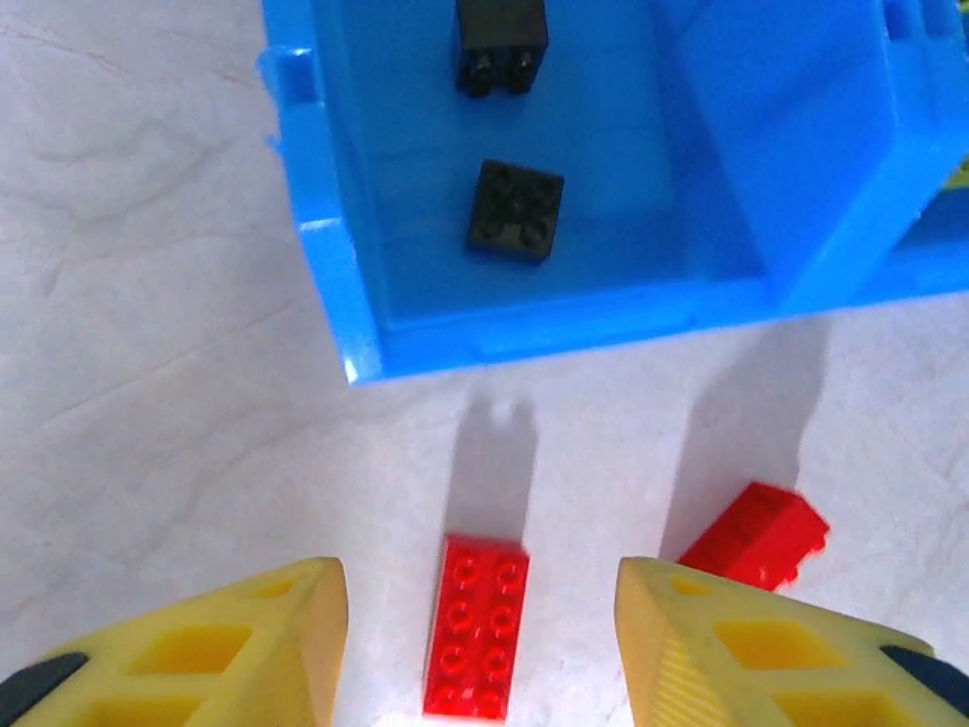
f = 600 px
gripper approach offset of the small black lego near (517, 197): 16 centimeters.
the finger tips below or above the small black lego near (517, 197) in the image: Below.
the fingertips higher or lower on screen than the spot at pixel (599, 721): Higher.
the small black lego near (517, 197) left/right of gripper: Right.
